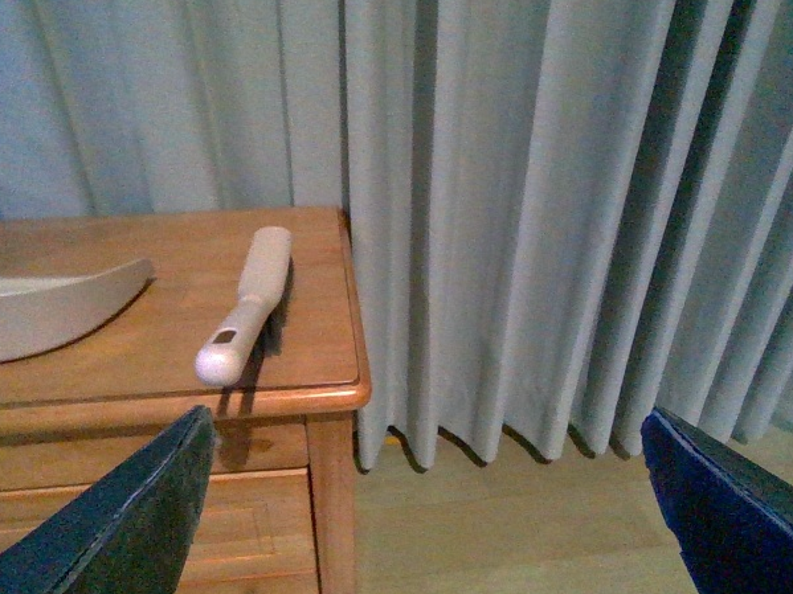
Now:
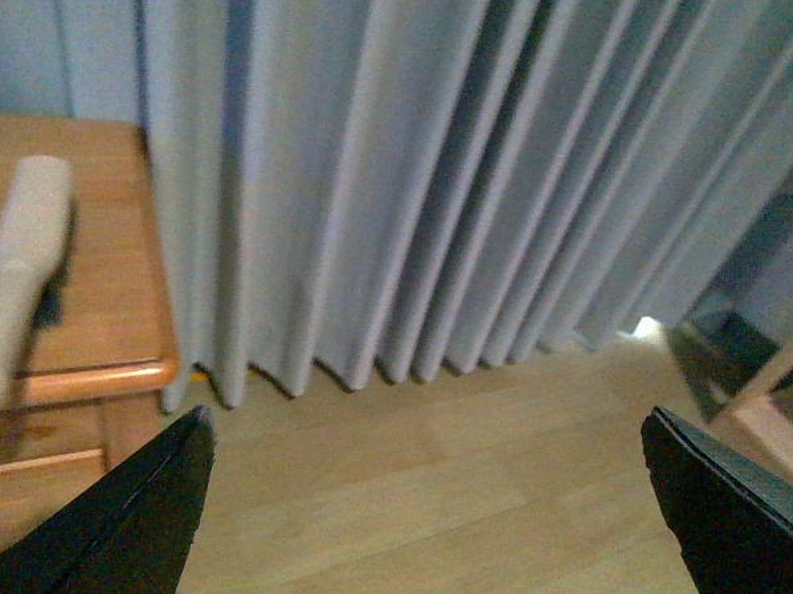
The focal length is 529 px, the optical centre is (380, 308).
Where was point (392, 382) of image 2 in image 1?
[591, 455]
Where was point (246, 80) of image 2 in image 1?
[430, 157]
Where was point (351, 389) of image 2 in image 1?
[545, 459]
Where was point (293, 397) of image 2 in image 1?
[484, 464]
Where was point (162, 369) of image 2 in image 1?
[356, 392]
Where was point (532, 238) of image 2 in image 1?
[751, 291]
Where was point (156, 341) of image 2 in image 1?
[352, 368]
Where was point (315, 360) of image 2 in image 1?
[506, 425]
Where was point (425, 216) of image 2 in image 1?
[615, 272]
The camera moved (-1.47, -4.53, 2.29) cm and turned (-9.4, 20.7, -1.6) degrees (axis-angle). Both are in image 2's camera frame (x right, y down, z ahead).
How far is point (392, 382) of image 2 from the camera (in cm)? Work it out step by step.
Same point in image 1: (591, 455)
Lens distortion: small
Corrected for the turn = (591, 455) rotated by (9.4, -20.7, 1.6) degrees = (384, 360)
Parallax in y = 360 − 382 = -22 px
Pixels from centre = 360 − 308 = 52 px
Depth = (focal length × move down − pixels from centre × move ahead) / parallax = (529 × (-4.53) − 52 × 2.29) / (-22) = (-2396.37 − 119.08) / (-22) = -2515.45 / (-22) = 114.3 cm
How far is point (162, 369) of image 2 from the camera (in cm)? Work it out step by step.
Same point in image 1: (356, 392)
Lens distortion: small
Corrected for the turn = (356, 392) rotated by (9.4, -20.7, 1.6) degrees = (152, 303)
Parallax in y = 303 − 369 = -66 px
Pixels from centre = 303 − 308 = -5 px
Depth = (focal length × move down − pixels from centre × move ahead) / parallax = (529 × (-4.53) − (-5) × 2.29) / (-66) = (-2396.37 − (-11.45)) / (-66) = -2384.92 / (-66) = 36.1 cm
